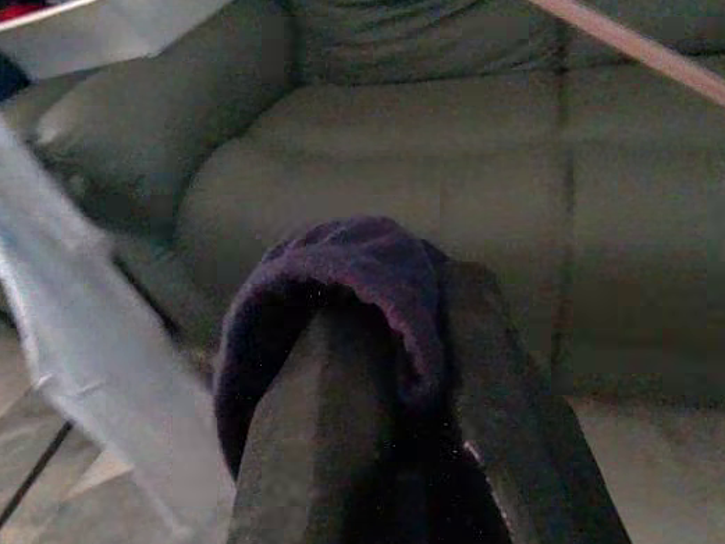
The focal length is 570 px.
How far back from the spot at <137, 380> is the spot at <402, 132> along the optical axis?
By about 215 millimeters.

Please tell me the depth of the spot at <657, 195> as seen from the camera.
I'd estimate 612 millimeters.

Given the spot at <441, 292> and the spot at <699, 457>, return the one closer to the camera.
The spot at <441, 292> is closer to the camera.

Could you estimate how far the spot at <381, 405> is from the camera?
Its depth is about 60 millimeters.

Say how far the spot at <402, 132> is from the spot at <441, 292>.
I get 791 millimeters.

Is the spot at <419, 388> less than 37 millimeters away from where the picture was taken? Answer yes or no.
no

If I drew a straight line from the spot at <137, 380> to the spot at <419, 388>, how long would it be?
The distance is about 624 millimeters.

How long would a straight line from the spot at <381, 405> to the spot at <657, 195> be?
approx 646 millimeters

